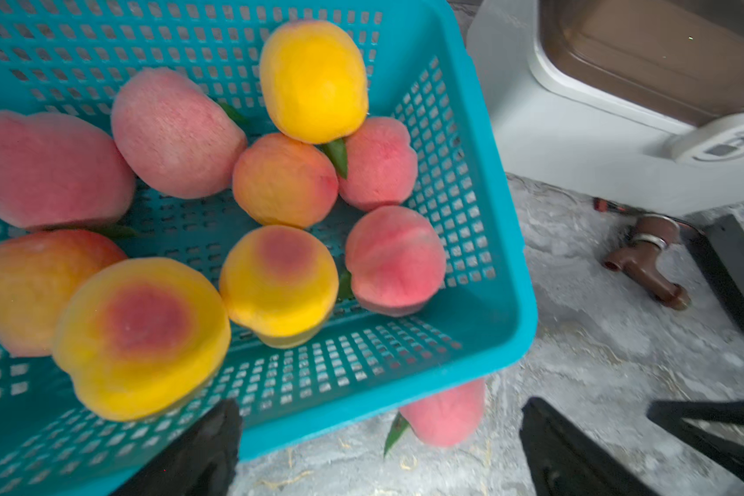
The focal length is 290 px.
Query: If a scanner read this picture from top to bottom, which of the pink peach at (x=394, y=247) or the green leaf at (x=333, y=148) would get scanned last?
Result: The pink peach.
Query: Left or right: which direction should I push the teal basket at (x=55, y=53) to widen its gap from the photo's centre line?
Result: Left.
